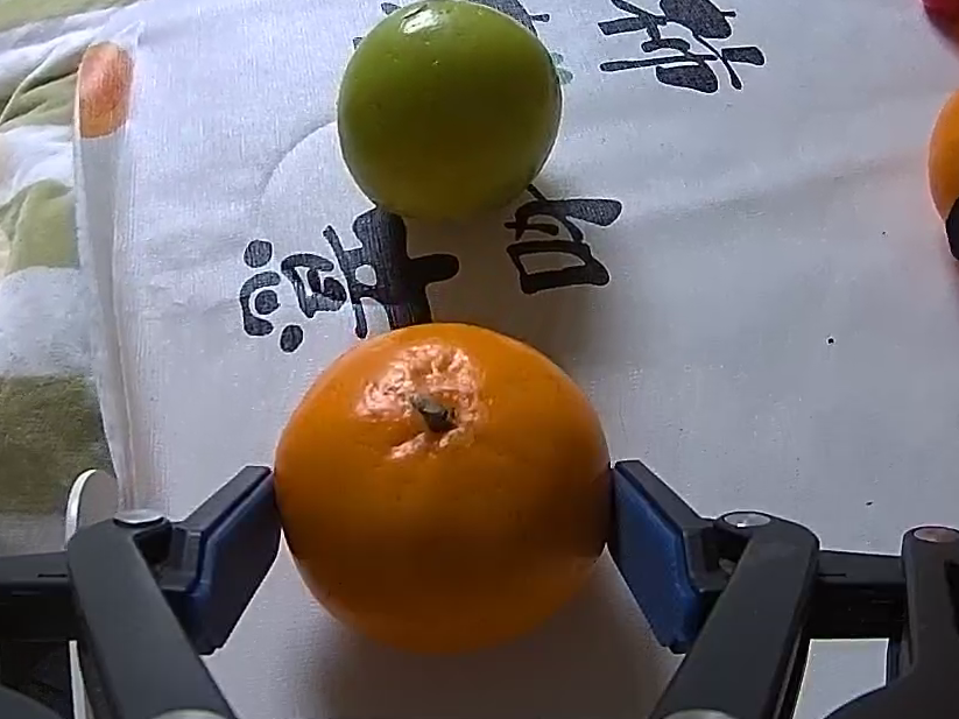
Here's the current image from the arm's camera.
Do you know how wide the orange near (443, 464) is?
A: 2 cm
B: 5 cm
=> B: 5 cm
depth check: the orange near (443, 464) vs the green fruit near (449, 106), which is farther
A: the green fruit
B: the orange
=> A: the green fruit
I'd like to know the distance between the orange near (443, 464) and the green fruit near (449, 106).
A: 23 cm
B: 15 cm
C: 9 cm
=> C: 9 cm
